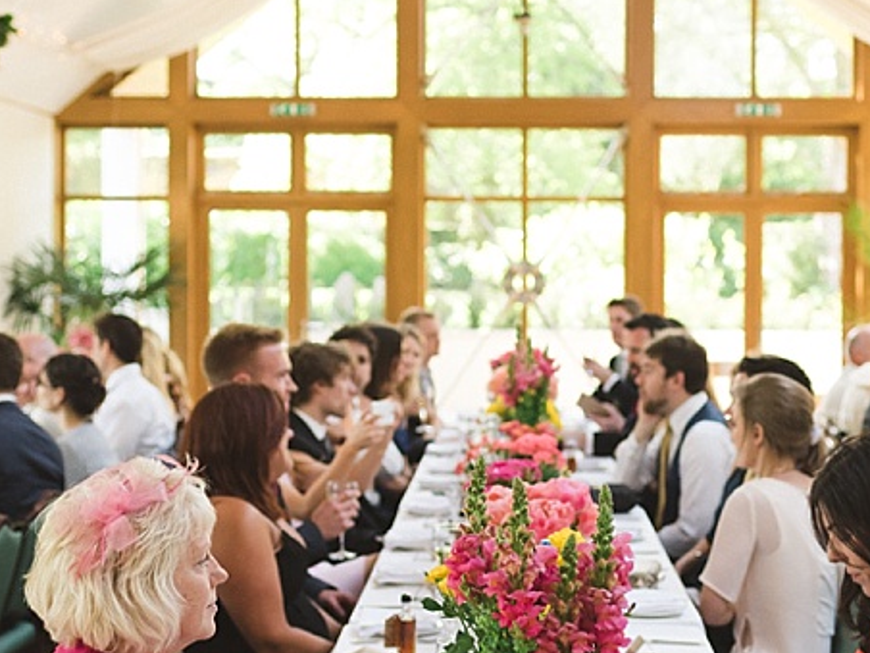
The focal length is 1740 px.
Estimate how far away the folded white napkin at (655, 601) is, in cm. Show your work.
Edge pixels: (628, 602), (690, 602)
Physical size ≈ 17.6 cm
Size in pixels = 690 - 628 = 62 px
Distance = focal length * physical size / size in pixels = 1740 * 17.6 / 62 = 493.9 cm
